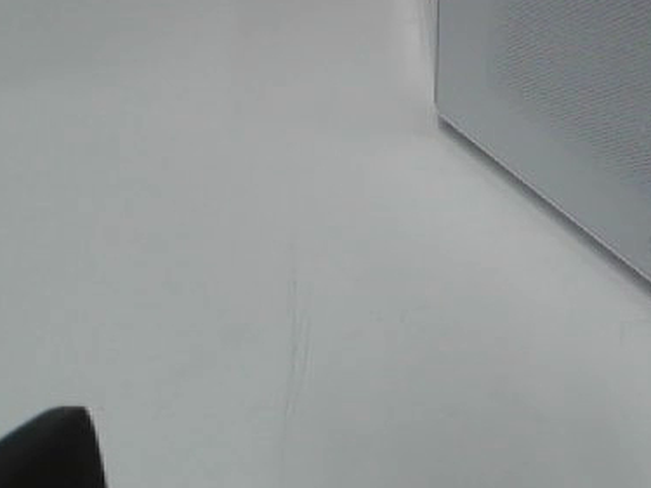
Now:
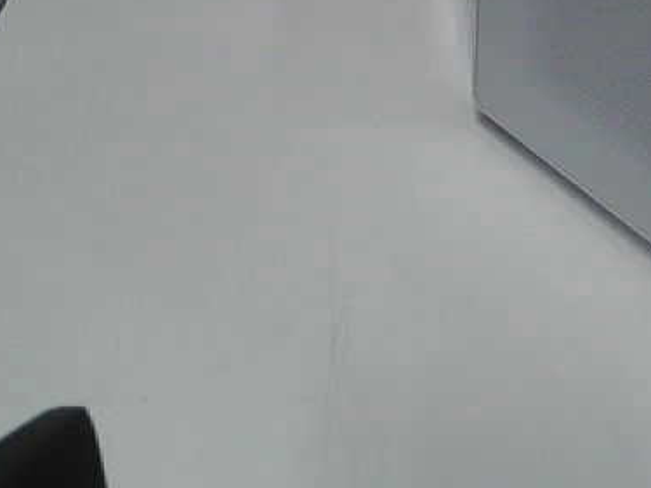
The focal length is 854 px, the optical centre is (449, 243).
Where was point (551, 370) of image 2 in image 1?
[511, 376]
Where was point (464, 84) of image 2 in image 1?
[426, 91]
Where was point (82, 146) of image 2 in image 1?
[38, 151]
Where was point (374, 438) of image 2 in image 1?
[334, 445]
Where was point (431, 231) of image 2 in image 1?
[393, 238]
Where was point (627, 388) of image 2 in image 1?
[586, 392]
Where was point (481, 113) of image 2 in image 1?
[443, 120]
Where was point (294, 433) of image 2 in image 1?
[253, 440]
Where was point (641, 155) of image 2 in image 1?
[599, 162]
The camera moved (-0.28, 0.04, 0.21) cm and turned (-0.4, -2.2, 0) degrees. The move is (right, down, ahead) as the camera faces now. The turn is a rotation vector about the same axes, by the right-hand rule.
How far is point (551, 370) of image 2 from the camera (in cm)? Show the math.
Match in image 1: (511, 376)
Lens distortion: small
With the camera's turn undone = (511, 376) rotated by (0.4, 2.2, 0) degrees = (544, 370)
Parallax in x = 544 - 551 = -7 px, too small to triangulate
Depth by eye ≈ 43.3 cm
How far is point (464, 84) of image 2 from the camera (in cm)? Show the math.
Match in image 1: (426, 91)
Lens distortion: small
With the camera's turn undone = (426, 91) rotated by (0.4, 2.2, 0) degrees = (459, 85)
Parallax in x = 459 - 464 = -5 px, too small to triangulate
Depth by eye ≈ 58.2 cm
